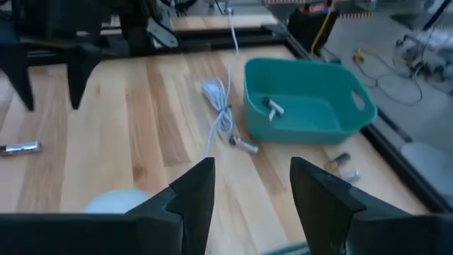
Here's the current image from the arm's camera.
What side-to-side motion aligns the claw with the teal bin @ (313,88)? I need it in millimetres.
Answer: Close to 156 mm to the right.
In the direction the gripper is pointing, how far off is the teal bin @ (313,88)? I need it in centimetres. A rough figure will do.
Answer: Close to 36 cm.
